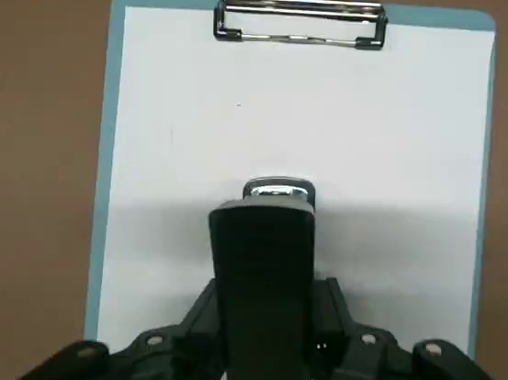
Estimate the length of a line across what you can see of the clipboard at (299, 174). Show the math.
True span ≈ 22.1 cm
Endpoints: (98, 161), (485, 186)
Span in the image = √((485 - 98)² + (186 - 161)²) = 388 px
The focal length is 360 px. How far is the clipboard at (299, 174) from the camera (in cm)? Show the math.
Depth = focal length · true span / span in the image = 360 · 22.1 / 388 = 20.5 cm
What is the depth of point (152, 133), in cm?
20.2
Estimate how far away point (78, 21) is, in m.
0.206
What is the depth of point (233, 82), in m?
0.202
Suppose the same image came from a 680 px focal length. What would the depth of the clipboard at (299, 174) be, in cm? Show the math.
Depth = focal length · true span / span in the image = 680 · 22.1 / 388 = 38.7 cm
